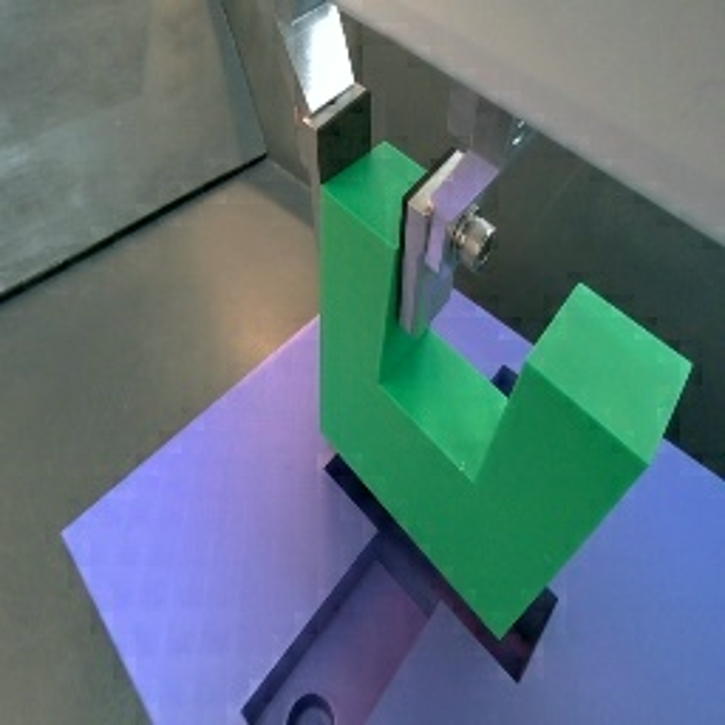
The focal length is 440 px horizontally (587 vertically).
1. How far from the spot at pixel (689, 434) is the spot at pixel (63, 460)? I need it in centimetres.
About 39.6 centimetres.
2. How far from the spot at pixel (429, 355) is the spot at pixel (233, 514)? I need it in centimetres.
About 10.2 centimetres.
3. How far from the spot at pixel (230, 86) is the spot at pixel (395, 267)? I need it in centimetres.
About 42.0 centimetres.
4. Which one's further back, the spot at pixel (689, 434) or the spot at pixel (233, 514)?
The spot at pixel (689, 434).
5. What's the depth of the spot at pixel (168, 547) in this frame? I need it in centimetres.
About 18.7 centimetres.
